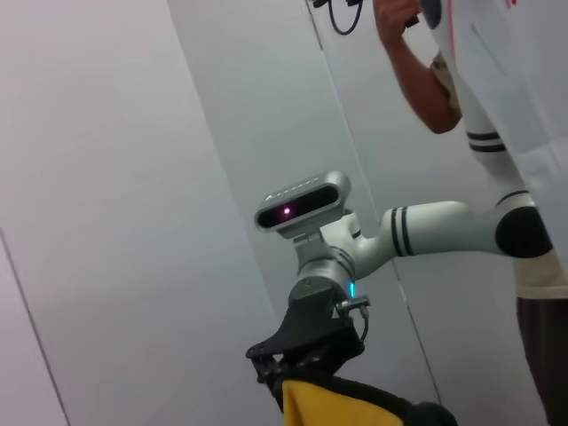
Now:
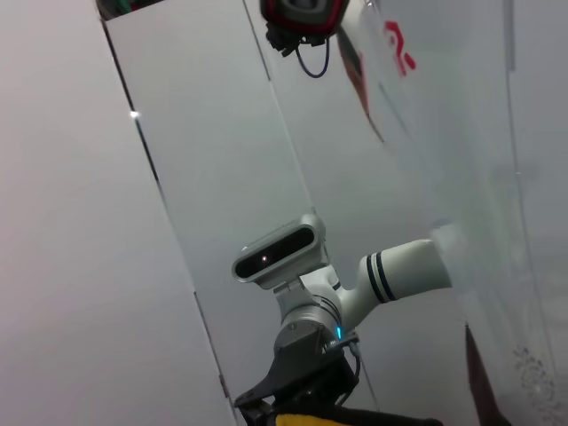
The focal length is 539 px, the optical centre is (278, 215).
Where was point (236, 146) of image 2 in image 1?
[288, 117]
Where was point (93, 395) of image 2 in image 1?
[161, 353]
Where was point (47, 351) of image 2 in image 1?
[118, 311]
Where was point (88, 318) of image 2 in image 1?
[155, 280]
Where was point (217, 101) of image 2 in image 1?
[270, 72]
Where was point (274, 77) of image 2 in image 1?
[327, 47]
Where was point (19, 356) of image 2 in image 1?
[92, 315]
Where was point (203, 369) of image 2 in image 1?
[265, 330]
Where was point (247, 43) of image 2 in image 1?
[299, 12]
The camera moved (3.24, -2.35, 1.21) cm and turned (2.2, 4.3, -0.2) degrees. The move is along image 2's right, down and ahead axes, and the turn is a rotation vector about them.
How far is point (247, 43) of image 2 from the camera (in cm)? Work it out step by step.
Same point in image 1: (299, 12)
Lens distortion: small
Corrected for the turn = (299, 12) rotated by (-2.2, -4.3, 0.2) degrees = (259, 35)
Parallax in x = 259 − 247 = 12 px
Pixels from centre = 259 − 278 = -19 px
Depth = (focal length × move right − pixels from centre × move ahead) ÷ parallax = (539 × 3.24 − (-19) × 1.21) ÷ 12 = (1746.36 − (-22.99)) ÷ 12 = 1769.35 ÷ 12 = 147.4 cm
